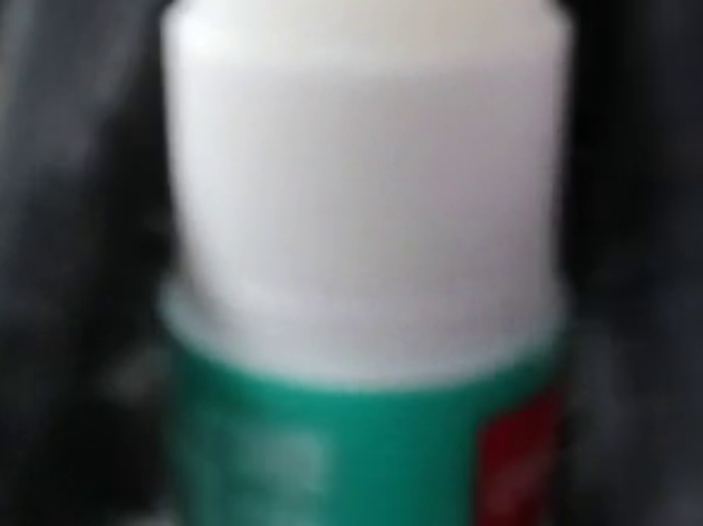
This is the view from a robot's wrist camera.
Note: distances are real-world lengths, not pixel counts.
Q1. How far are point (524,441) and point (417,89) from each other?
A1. about 0.6 inches

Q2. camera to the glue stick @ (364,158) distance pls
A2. about 1.8 inches

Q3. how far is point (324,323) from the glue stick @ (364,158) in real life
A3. about 0.3 inches

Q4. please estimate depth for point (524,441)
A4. about 2.0 inches

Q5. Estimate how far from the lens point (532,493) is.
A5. about 2.1 inches

